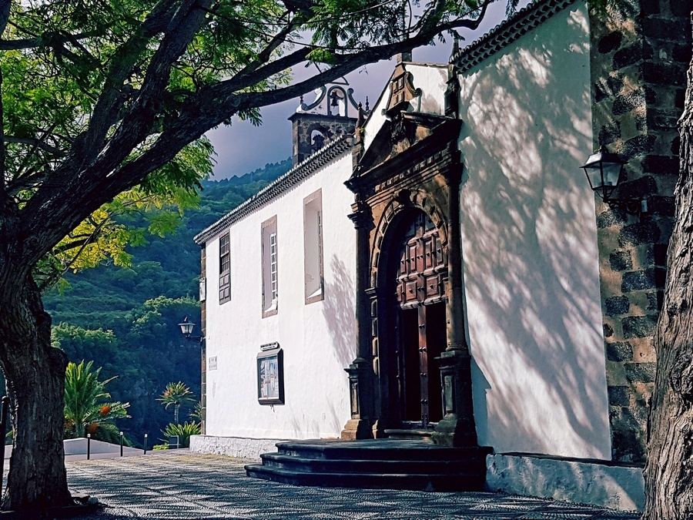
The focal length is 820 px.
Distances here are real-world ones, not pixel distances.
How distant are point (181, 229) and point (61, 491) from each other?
46.6m

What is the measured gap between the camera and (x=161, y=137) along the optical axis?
704 cm

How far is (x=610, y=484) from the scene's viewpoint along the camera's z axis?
21.9 ft

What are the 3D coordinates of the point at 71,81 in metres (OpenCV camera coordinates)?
(-2.93, -1.90, 8.70)

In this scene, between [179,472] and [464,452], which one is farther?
[179,472]

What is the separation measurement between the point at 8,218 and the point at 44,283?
13.3ft

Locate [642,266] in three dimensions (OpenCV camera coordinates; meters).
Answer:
(2.46, 0.05, 6.80)

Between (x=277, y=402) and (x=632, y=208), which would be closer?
(x=632, y=208)

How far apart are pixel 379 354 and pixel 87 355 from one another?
38953 millimetres

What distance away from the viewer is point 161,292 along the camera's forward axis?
178ft

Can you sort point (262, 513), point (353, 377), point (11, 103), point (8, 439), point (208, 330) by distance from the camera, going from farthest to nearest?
point (8, 439) → point (208, 330) → point (353, 377) → point (11, 103) → point (262, 513)

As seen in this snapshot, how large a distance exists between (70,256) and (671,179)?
10606 mm

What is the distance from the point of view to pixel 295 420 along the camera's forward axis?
14.1 m

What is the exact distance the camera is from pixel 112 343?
48312 millimetres

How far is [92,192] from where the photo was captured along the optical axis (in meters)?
6.70

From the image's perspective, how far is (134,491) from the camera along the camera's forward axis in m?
9.48

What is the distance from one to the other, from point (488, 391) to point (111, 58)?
5.14 m

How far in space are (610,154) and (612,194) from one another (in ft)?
1.19

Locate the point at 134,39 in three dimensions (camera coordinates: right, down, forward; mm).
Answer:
(-1728, -1793, 6652)

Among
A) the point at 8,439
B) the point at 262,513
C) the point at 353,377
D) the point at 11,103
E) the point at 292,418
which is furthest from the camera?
the point at 8,439

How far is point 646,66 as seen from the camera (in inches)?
275

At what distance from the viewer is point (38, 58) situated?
9.04 meters

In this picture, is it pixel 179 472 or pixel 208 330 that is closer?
pixel 179 472
